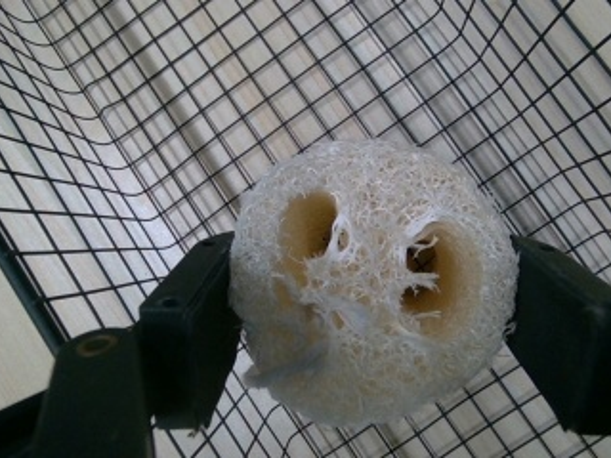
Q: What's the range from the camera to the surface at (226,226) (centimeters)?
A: 17.5 cm
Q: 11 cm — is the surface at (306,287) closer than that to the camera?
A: Yes
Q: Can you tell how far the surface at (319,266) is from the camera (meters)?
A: 0.079 m
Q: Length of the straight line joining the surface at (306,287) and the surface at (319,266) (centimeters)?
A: 0.5 cm
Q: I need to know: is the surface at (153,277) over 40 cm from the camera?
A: No
